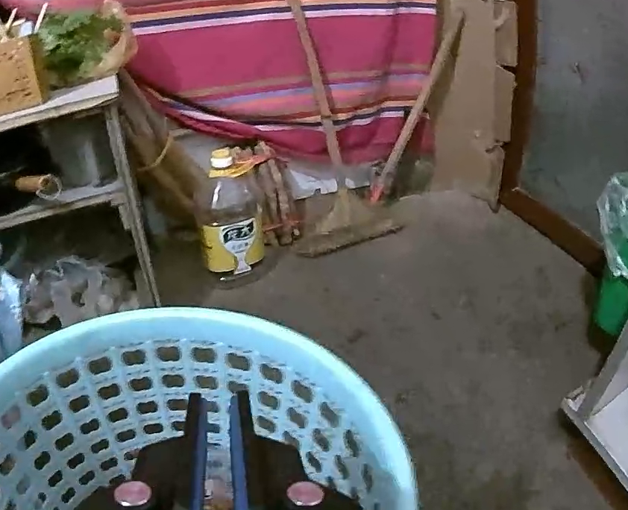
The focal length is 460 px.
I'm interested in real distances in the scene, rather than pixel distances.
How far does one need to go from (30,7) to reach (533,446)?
1.436m

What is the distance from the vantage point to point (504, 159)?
1.436 meters

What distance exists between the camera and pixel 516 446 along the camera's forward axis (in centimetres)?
76.7

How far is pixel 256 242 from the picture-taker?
1114 mm

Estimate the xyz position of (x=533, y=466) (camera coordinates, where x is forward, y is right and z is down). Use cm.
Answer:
(72.5, 43.1, 37.3)

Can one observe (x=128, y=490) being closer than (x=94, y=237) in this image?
Yes

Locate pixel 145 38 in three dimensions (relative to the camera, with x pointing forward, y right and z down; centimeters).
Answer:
(102.0, -40.0, -56.0)

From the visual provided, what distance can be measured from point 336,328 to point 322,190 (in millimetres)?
527

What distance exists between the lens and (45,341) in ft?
0.794

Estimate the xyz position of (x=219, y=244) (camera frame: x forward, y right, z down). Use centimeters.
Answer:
(106.9, -22.1, -2.4)

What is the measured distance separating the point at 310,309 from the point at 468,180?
836 millimetres

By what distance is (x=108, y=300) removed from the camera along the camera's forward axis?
96.6 cm

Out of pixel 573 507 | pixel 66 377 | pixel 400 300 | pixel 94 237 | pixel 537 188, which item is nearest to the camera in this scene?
pixel 66 377

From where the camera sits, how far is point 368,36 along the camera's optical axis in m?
1.254

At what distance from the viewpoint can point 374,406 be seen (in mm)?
222

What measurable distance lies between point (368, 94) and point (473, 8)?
48.8cm

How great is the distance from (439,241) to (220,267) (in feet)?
2.141

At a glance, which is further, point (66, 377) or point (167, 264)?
point (167, 264)

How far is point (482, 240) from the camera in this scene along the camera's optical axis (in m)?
1.356

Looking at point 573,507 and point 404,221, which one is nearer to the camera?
point 573,507

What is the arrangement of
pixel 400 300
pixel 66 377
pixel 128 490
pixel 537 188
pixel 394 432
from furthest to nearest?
pixel 537 188
pixel 400 300
pixel 66 377
pixel 394 432
pixel 128 490

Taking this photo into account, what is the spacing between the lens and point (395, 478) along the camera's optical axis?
18.8cm

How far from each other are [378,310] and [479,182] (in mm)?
741
